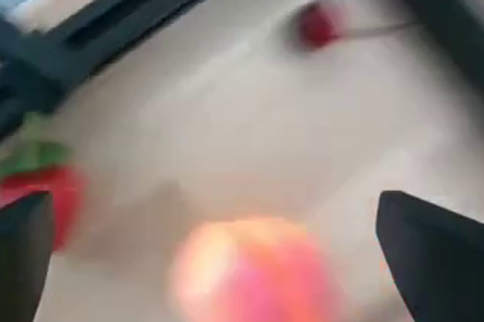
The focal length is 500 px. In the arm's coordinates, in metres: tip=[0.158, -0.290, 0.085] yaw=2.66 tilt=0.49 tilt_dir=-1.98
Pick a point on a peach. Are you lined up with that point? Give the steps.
Peach: at (254, 289)
Where the gripper would land: (217, 204)
Error right in the image ≈ 0.011 m
Error up in the image ≈ -0.025 m
Image right, in the arm's axes = (cos(yaw), sin(yaw)) = (cos(2.66), sin(2.66)) = (-0.886, 0.463)
Image up, in the arm's axes = (-sin(yaw), cos(yaw)) = (-0.463, -0.886)
Move = error right × image right + error up × image up = 0.011 × (-0.886, 0.463) + (-0.025) × (-0.463, -0.886) = (0.002, 0.027) m
New position = tip + move = (0.158, -0.290) + (0.002, 0.027) = (0.160, -0.263) m
Distance to move = √(0.002² + 0.027²) = 0.027 m
Lined up (within 0.02 m)? 0.027 ≥ 0.02, so no
